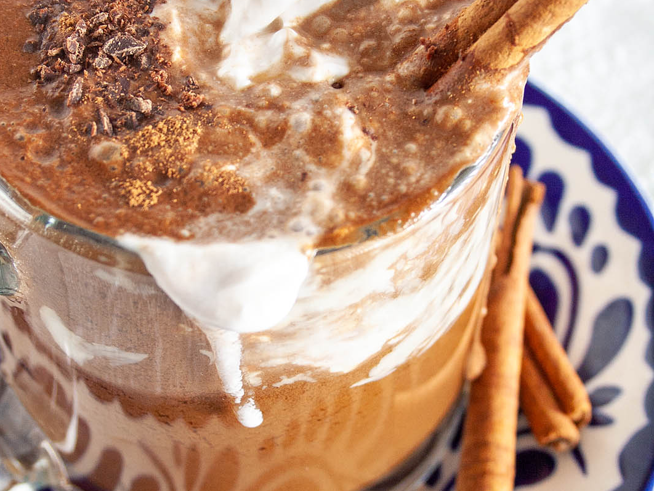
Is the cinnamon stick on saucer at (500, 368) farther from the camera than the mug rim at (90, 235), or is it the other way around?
the cinnamon stick on saucer
